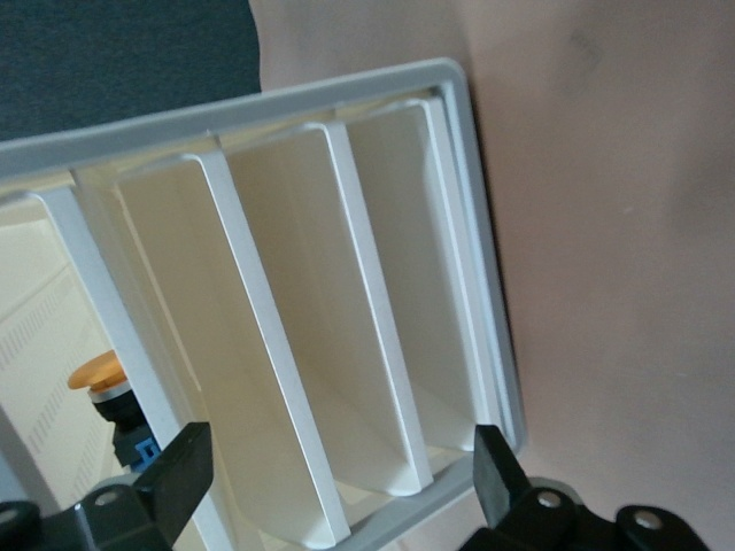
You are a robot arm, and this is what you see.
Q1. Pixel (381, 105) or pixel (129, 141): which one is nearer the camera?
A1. pixel (129, 141)

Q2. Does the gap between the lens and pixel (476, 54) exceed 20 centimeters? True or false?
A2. True.

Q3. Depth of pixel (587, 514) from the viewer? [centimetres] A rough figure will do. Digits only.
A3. 10

